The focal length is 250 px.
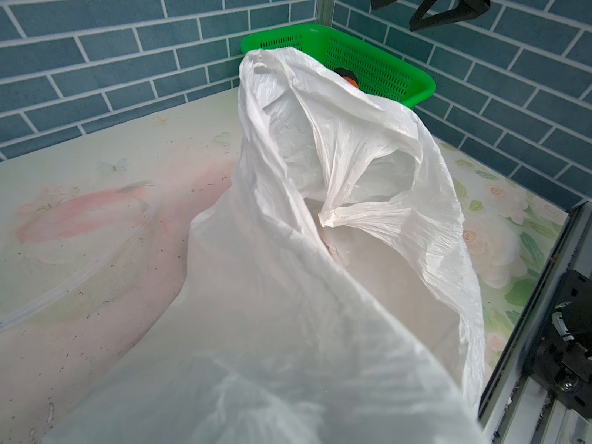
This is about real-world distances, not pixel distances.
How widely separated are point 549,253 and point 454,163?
232mm

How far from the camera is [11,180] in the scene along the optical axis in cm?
39.9

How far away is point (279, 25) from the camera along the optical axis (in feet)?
2.283

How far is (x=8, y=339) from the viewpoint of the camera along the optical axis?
0.265m

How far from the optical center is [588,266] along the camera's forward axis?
386mm

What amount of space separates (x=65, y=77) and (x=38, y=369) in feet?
1.447

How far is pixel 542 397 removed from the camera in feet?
0.903

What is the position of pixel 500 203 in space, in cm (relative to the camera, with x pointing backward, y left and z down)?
(-48.0, -39.8, -3.1)

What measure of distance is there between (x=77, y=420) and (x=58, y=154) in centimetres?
40.9

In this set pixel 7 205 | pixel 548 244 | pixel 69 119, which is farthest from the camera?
pixel 69 119

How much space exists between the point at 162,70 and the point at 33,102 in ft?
0.731

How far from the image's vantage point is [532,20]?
1.493 feet

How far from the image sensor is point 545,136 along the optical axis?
49.6cm

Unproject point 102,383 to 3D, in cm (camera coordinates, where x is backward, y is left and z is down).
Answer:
(-24.7, 19.9, 15.5)

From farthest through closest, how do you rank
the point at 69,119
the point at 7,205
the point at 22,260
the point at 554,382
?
the point at 69,119 → the point at 7,205 → the point at 22,260 → the point at 554,382

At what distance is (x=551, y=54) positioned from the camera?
451 millimetres

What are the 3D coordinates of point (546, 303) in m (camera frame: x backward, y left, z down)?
(-0.345, -0.363, 0.110)

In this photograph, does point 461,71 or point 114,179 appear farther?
point 461,71

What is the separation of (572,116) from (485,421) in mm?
525

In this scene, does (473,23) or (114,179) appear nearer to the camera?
(114,179)

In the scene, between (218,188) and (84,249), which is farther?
(218,188)

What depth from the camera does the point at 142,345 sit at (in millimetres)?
270

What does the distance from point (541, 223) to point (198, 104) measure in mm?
724
